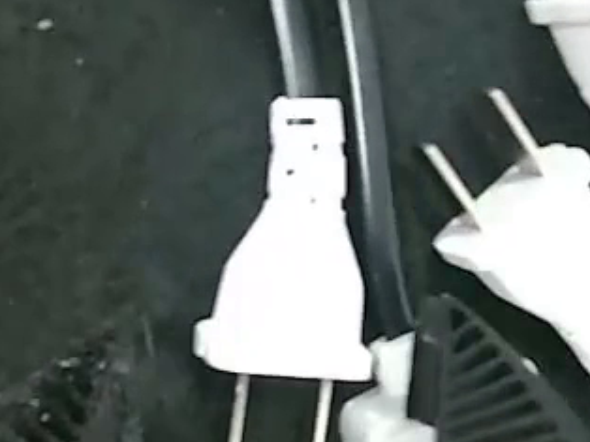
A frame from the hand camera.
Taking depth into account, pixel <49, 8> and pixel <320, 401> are 70 millimeters apart.
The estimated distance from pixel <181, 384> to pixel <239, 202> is 28 millimeters.
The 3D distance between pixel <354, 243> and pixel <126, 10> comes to 48 millimeters.
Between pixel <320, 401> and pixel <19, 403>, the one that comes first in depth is pixel <19, 403>.
